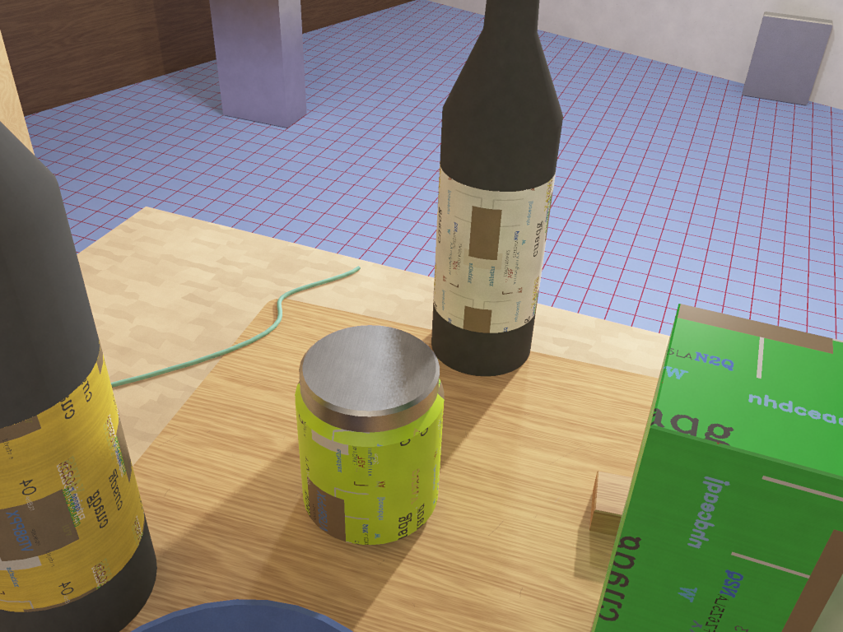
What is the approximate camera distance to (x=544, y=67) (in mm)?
482

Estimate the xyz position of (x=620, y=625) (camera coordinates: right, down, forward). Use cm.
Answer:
(7.9, 12.4, 32.3)

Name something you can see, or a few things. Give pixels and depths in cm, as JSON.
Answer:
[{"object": "jar", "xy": [370, 433], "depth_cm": 41.3}]

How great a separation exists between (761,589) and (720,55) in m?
3.091

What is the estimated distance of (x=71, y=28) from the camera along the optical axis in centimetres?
256.8

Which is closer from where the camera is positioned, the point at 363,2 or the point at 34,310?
the point at 34,310

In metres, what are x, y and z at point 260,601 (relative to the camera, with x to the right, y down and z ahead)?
(-0.076, 0.135, 0.384)

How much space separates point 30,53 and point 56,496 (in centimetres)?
255.5

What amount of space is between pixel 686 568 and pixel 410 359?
0.191 meters

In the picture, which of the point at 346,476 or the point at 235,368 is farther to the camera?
the point at 235,368

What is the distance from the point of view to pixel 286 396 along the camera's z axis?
1.855 ft

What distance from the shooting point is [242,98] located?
2.551 metres

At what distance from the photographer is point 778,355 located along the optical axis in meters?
0.294

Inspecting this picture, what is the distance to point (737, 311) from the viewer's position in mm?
1820

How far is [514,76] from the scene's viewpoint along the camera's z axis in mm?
471

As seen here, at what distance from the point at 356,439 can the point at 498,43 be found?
0.241 meters

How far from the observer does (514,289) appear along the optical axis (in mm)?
547

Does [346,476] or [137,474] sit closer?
[346,476]
